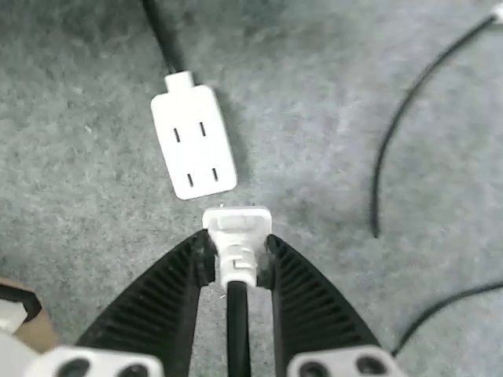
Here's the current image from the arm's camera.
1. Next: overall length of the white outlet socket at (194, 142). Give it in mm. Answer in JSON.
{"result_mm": 59}
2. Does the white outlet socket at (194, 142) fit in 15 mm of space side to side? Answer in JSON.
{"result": false}
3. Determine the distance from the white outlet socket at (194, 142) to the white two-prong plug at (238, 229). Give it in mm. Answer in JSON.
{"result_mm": 57}
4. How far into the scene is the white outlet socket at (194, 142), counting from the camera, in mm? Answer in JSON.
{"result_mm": 168}
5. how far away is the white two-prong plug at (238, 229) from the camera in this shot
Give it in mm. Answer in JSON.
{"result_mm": 131}
